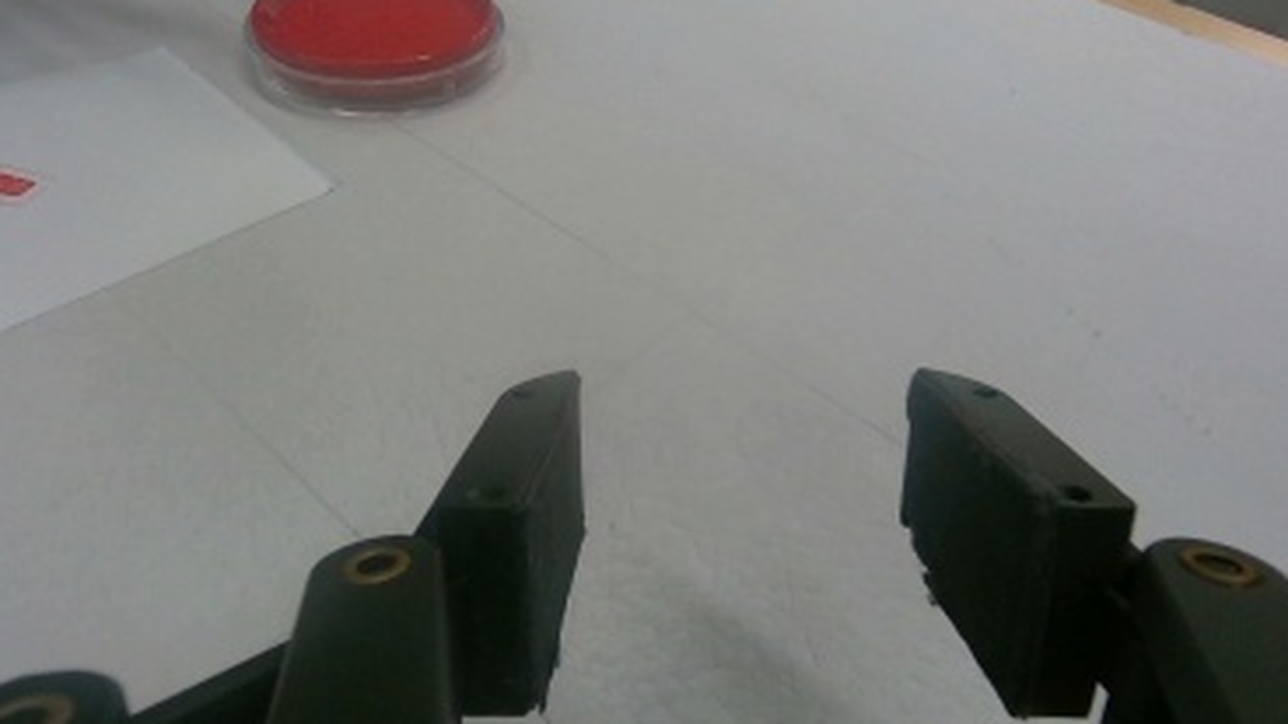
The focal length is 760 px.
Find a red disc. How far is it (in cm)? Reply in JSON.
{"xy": [362, 22], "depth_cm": 24.0}
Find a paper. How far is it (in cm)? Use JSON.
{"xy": [103, 162], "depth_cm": 20.4}
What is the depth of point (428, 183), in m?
0.21
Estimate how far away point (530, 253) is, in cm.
19.7
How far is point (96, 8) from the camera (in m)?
0.26
